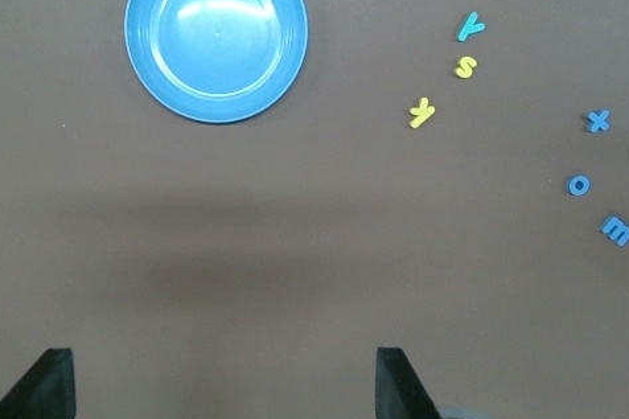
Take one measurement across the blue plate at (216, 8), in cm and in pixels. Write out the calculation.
Real size ≈ 19.8 cm
Edges: (124, 29), (307, 29)
Size in pixels = 307 − 124 = 183 px
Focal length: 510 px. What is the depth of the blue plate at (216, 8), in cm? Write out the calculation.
Depth = focal length × real size / size in pixels = 510 × 19.8 / 183 = 55.2 cm
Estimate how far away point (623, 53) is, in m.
0.604
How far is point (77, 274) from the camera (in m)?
0.622
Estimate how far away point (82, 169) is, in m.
0.600
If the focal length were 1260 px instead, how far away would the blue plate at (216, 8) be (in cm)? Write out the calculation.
Depth = focal length × real size / size in pixels = 1260 × 19.8 / 183 = 136.3 cm
